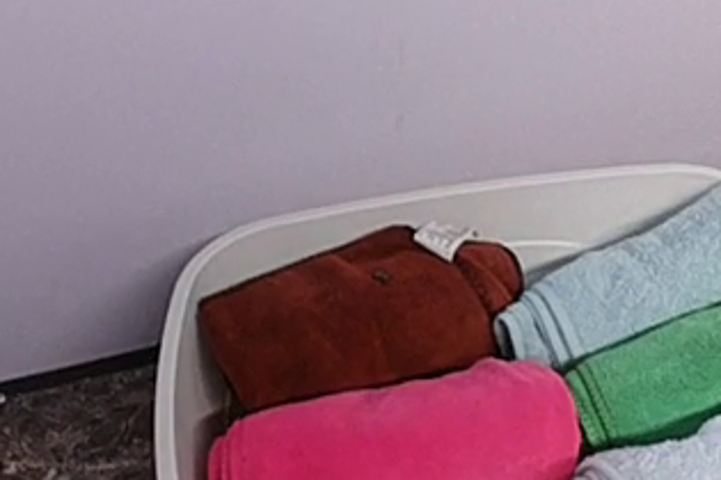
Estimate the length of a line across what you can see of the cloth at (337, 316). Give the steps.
Physical size: about 16.7 cm
Endpoints: (209, 345), (520, 277)
Apparent size = sqrt((520 - 209)^2 + (345 - 277)^2) = 318 px
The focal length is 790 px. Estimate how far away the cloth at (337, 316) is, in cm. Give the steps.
Distance from the camera = focal length * physical size / apparent size = 790 * 16.7 / 318 = 41.5 cm
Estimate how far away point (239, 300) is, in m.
0.39
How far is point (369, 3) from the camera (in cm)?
40.5
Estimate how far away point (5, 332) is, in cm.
46.2
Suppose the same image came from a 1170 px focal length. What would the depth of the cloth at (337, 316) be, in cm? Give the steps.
Distance from the camera = focal length * physical size / apparent size = 1170 * 16.7 / 318 = 61.4 cm
